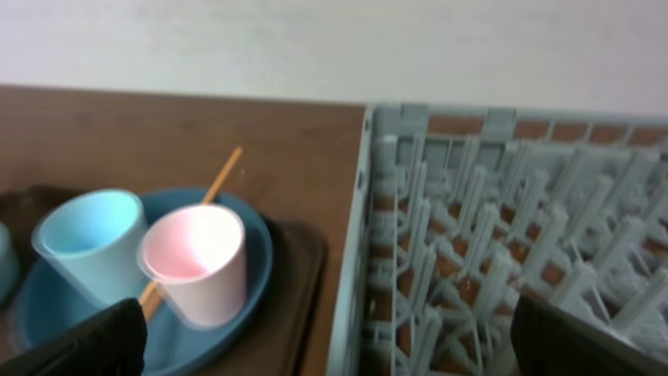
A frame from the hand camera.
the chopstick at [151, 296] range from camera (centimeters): 32
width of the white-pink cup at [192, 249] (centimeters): 7
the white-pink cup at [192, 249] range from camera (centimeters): 32
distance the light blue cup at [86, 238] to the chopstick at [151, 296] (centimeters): 8
